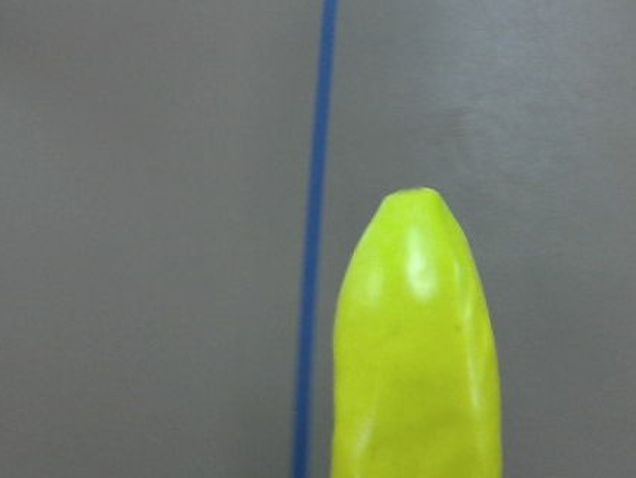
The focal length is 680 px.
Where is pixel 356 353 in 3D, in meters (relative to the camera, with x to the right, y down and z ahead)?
(0.008, 0.023, 0.137)

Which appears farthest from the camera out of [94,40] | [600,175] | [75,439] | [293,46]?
[94,40]

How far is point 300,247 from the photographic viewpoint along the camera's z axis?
0.464m

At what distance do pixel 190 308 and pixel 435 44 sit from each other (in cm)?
25.2

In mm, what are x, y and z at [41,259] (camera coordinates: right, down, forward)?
(-205, 15, 519)

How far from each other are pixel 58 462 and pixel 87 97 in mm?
272

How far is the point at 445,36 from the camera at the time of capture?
0.471 meters

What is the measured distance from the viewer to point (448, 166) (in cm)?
44.8

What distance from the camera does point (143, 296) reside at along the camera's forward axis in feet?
1.603

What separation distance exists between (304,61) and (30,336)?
0.281 meters

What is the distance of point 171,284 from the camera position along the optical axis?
485 mm

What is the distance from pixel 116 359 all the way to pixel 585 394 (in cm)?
30.7

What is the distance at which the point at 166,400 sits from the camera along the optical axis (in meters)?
0.463

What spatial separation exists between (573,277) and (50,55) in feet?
1.454

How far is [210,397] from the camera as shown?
45.6 cm

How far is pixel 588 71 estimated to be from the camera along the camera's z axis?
43.5cm

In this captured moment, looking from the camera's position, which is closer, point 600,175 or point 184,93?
point 600,175

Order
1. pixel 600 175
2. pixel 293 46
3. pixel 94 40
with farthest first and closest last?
pixel 94 40
pixel 293 46
pixel 600 175

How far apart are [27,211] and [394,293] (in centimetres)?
46.6

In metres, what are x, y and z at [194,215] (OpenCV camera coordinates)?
(-0.088, -0.017, 0.494)

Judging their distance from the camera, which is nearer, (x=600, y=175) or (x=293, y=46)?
(x=600, y=175)

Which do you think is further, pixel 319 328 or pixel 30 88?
pixel 30 88

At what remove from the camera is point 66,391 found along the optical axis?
18.79 inches
